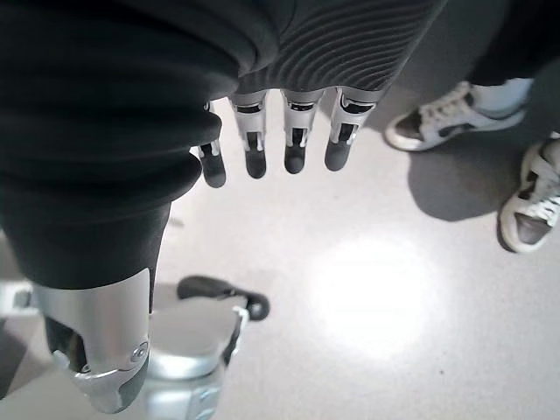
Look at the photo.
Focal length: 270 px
The point at column 494, row 210 is at a depth of 61.8 cm.
The point at column 488, row 303 is at a depth of 58.2 cm.
The point at column 432, row 45 is at a depth of 70.2 cm.
The point at column 15, row 317 is at a depth of 51.5 cm.
The point at column 449, row 211 is at a depth of 61.8 cm.
The point at column 528, row 59 is at a depth of 39.9 cm.
